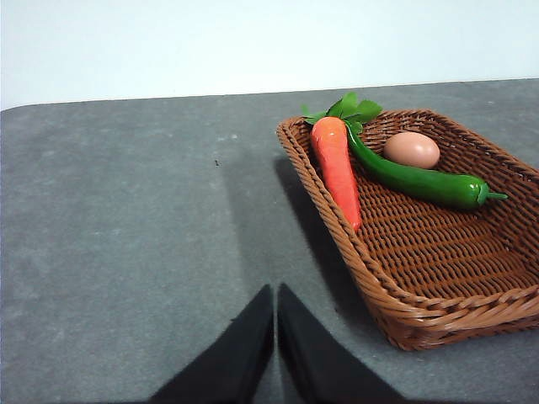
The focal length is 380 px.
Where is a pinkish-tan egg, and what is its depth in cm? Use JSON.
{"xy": [414, 149], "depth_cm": 40.5}
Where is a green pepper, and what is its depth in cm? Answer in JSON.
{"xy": [459, 191], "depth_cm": 34.0}
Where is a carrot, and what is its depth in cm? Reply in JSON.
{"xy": [328, 135], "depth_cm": 38.3}
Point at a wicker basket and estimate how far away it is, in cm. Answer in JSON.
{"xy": [442, 275], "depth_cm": 29.0}
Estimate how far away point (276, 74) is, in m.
0.725
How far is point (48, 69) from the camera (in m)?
0.643
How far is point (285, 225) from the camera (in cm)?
36.2
